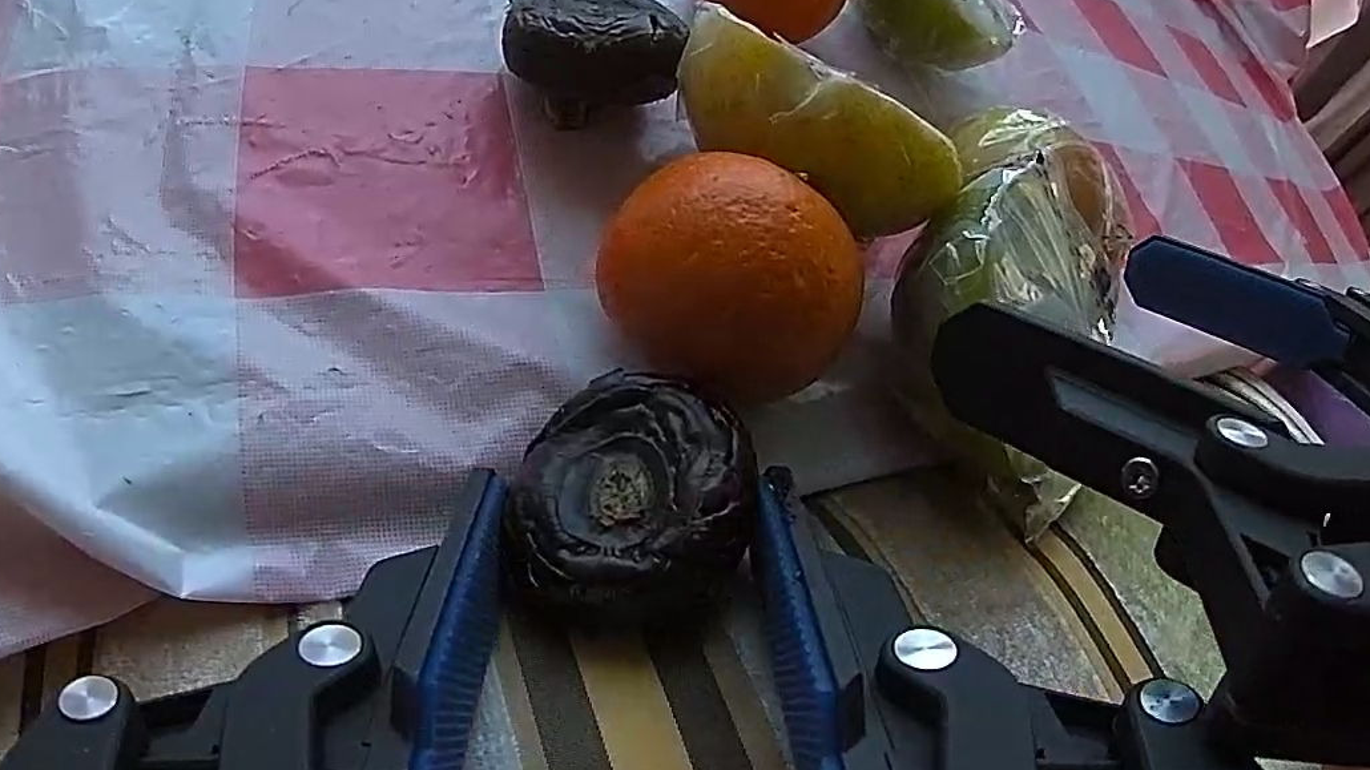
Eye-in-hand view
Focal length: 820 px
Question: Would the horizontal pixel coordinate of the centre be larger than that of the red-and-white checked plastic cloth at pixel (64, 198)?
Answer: yes

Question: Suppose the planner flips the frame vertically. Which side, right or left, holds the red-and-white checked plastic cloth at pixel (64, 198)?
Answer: left

